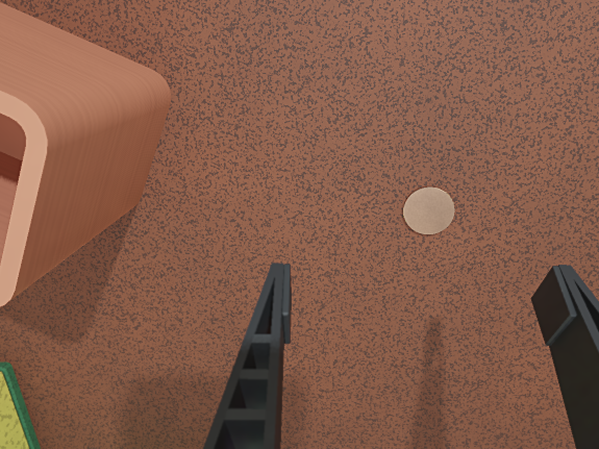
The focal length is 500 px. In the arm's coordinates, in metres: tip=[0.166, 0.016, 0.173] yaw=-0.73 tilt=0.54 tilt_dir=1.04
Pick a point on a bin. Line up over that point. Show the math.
Bin: at (70, 149)
Spot straight below the gripper: (400, 191)
Gap right in the picture: about -0.098 m
Gap up in the picture: about 0.032 m
Picture right, in the arm's axes = (cos(yaw), sin(yaw)) = (cos(-0.73), sin(-0.73)) = (0.745, -0.667)
Picture up, in the arm's axes = (-sin(yaw), cos(yaw)) = (0.667, 0.745)
Move = gap right * picture right + gap up * picture up = -0.098 * (0.745, -0.667) + 0.032 * (0.667, 0.745) = (-0.052, 0.089) m
Goal = tip + move = (0.166, 0.016) + (-0.052, 0.089) = (0.114, 0.105) m
Length of the move = sqrt((-0.052)^2 + 0.089^2) = 0.103 m
Lined up already (within 0.02 m)? 0.103 >= 0.02, so no
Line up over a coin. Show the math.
Coin: at (428, 209)
Spot straight below the gripper: (400, 191)
Gap right in the picture: about 0.012 m
Gap up in the picture: about -0.007 m
Picture right, in the arm's axes = (cos(yaw), sin(yaw)) = (cos(-0.73), sin(-0.73)) = (0.745, -0.667)
Picture up, in the arm's axes = (-sin(yaw), cos(yaw)) = (0.667, 0.745)
Move = gap right * picture right + gap up * picture up = 0.012 * (0.745, -0.667) + (-0.007) * (0.667, 0.745) = (0.004, -0.013) m
Goal = tip + move = (0.166, 0.016) + (0.004, -0.013) = (0.170, 0.003) m
Length of the move = sqrt(0.004^2 + (-0.013)^2) = 0.014 m
Lined up already (within 0.02 m)? 0.014 < 0.02, so yes
